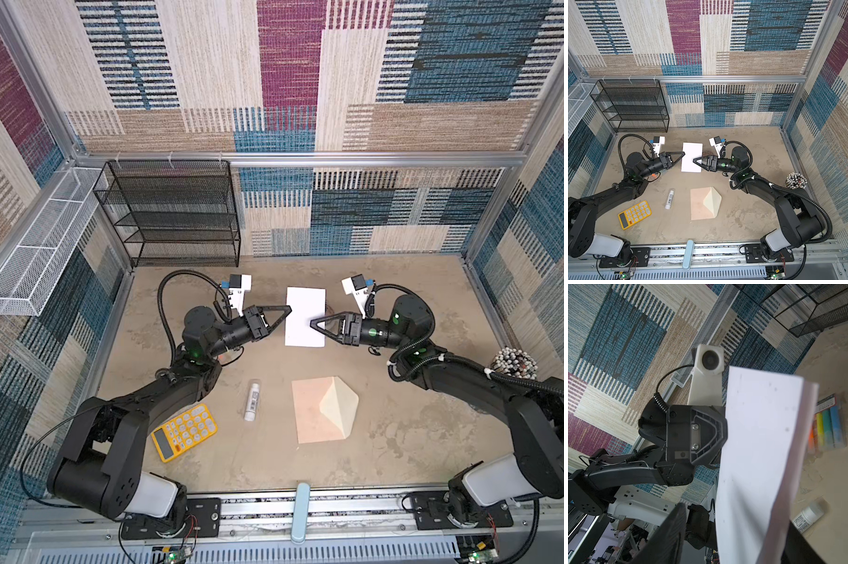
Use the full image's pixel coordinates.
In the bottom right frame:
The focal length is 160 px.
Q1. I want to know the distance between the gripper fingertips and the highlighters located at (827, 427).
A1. about 0.352 m

